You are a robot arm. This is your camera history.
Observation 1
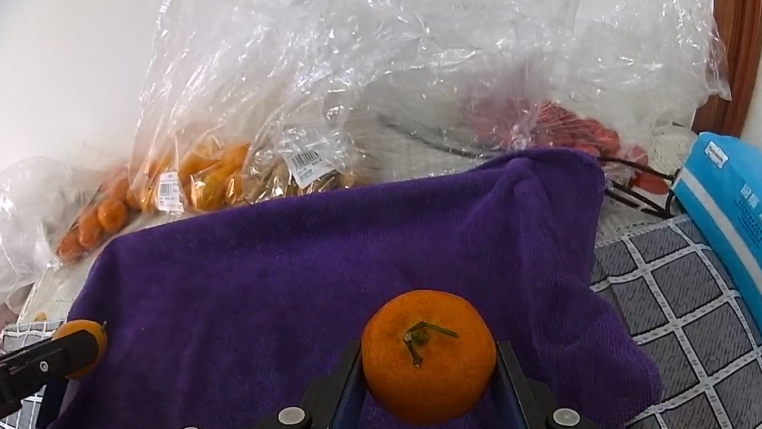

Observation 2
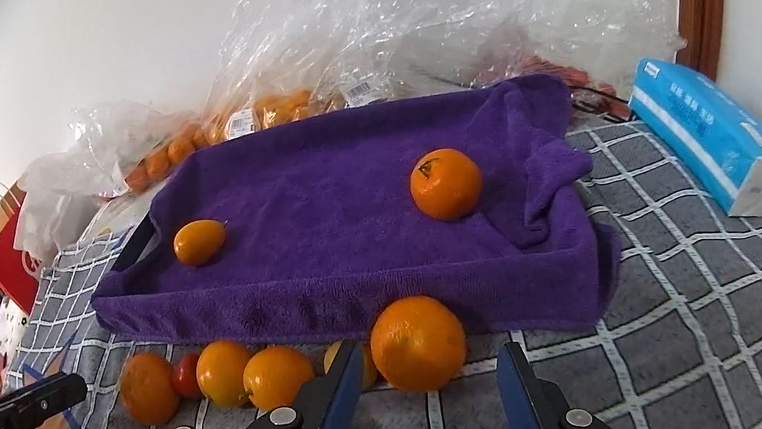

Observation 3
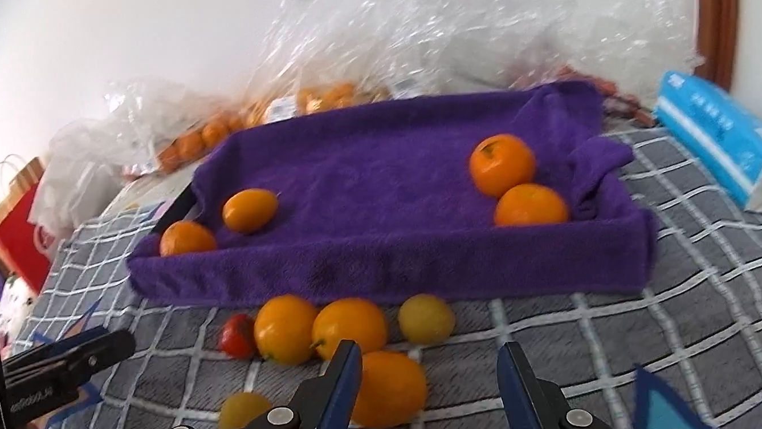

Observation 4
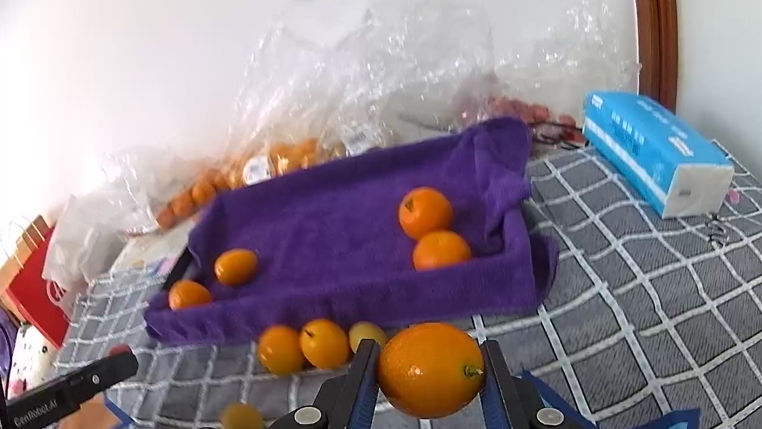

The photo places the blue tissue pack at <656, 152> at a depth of 23.1 cm.
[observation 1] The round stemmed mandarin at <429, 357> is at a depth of 9.4 cm.
